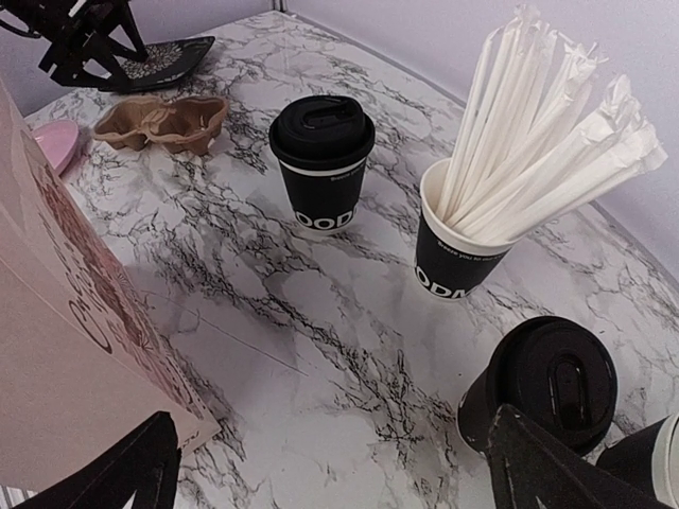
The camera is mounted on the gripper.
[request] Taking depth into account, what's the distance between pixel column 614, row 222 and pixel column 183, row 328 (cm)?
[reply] 52.7 cm.
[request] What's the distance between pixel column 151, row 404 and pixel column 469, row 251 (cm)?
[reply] 21.8 cm.
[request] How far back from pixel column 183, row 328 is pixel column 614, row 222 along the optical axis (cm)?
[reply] 7.2 cm.
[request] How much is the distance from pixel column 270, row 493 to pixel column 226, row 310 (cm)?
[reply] 16.5 cm.
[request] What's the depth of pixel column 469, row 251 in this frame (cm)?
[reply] 24.2 cm.
